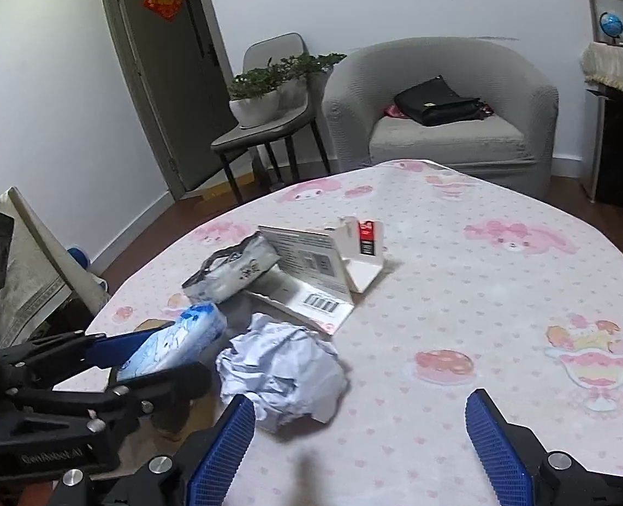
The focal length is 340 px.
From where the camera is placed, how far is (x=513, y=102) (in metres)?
0.85

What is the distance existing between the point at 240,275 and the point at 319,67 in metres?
1.37

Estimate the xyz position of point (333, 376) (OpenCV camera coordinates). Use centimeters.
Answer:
(0.9, 5.7, 14.7)

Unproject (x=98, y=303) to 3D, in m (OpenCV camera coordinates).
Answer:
(-0.501, 0.094, 0.661)

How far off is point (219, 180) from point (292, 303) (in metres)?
2.33

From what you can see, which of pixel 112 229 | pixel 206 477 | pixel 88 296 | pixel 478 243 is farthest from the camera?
pixel 112 229

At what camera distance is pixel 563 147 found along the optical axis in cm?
119.4

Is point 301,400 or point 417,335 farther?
point 417,335

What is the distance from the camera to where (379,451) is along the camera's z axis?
123 millimetres

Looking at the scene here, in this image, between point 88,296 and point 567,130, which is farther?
point 567,130

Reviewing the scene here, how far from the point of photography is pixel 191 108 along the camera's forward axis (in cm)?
237.5

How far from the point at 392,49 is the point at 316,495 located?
1457 millimetres

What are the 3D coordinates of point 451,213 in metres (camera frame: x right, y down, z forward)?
(0.114, -0.035, 0.258)

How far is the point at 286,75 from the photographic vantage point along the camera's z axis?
131.0 cm

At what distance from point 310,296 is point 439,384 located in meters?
0.11

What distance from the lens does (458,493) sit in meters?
0.10

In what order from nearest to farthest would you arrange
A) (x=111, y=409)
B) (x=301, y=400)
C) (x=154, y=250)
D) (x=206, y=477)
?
(x=206, y=477) → (x=111, y=409) → (x=301, y=400) → (x=154, y=250)

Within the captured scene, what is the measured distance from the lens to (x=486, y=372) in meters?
0.14

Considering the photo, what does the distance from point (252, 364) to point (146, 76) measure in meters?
2.55

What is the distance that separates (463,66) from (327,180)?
44.90 inches

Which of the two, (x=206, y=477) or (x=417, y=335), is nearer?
(x=206, y=477)

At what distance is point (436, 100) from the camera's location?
1.06 m

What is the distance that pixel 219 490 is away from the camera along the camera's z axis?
0.07 meters
